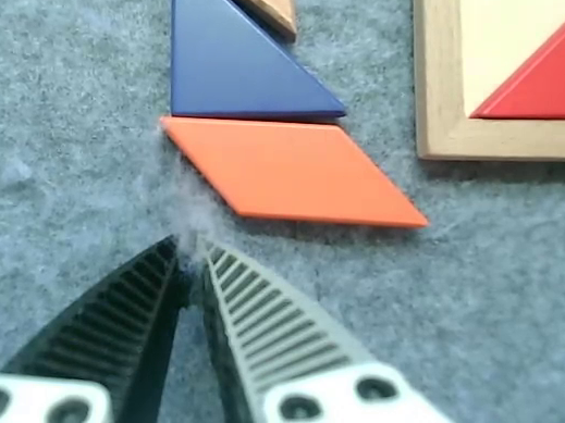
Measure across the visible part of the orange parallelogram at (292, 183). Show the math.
True size ≈ 2.5 cm
Opposite edges: (290, 220), (297, 122)
Size in the image = √((297 - 290)² + (220 - 122)²) = 98 px
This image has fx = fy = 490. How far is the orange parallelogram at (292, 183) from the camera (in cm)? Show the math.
Distance = focal length × true size / size in the image = 490 × 2.5 / 98 = 12.5 cm
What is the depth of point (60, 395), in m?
0.072
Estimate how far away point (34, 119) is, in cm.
14.0
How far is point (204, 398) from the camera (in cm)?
12.8
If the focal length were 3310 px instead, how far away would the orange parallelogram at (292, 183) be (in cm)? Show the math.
Distance = focal length × true size / size in the image = 3310 × 2.5 / 98 = 84.4 cm
